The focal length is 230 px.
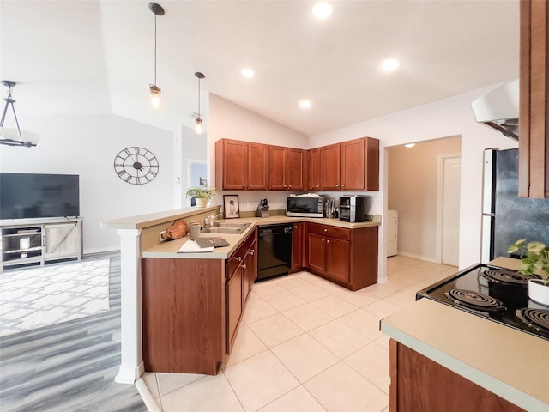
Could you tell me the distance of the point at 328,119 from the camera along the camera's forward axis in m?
3.73

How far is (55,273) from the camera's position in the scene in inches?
146

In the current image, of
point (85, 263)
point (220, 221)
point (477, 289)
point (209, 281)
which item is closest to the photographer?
point (477, 289)

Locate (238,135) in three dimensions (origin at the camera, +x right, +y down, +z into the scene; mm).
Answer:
(-602, -1169, 3744)

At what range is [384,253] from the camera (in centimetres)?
346

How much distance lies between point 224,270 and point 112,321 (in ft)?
5.53

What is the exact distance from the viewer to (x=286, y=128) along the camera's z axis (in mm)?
4297

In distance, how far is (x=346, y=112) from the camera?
338 cm

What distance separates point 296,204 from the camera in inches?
157

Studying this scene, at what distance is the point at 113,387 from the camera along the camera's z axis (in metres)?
1.57

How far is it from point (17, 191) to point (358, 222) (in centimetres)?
587

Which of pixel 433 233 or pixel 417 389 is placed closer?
pixel 417 389

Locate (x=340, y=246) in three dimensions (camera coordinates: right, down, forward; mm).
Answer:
(939, 583, 3242)

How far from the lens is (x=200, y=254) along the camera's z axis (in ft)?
5.39

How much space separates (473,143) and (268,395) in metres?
3.18

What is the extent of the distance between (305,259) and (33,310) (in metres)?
3.50

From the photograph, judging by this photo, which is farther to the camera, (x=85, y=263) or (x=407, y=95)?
(x=85, y=263)

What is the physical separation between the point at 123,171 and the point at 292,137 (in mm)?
3925

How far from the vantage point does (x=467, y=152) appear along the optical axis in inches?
102

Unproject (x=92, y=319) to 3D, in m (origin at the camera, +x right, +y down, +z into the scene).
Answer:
(-1.94, 1.21, 2.41)

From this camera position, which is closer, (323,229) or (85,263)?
(323,229)

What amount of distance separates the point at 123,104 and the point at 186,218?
3.63 metres

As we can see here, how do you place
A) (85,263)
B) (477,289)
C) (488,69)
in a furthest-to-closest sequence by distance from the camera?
1. (85,263)
2. (488,69)
3. (477,289)
